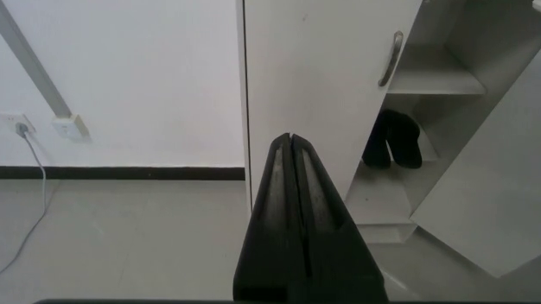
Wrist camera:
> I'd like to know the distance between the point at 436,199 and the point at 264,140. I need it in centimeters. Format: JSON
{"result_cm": 49.2}
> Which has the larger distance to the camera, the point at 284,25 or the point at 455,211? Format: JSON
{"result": "point at 455,211"}
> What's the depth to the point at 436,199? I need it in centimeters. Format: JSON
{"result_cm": 72.3}
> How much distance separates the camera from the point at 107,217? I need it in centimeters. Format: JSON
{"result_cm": 94.1}
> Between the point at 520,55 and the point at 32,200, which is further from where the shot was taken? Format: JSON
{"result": "point at 32,200"}
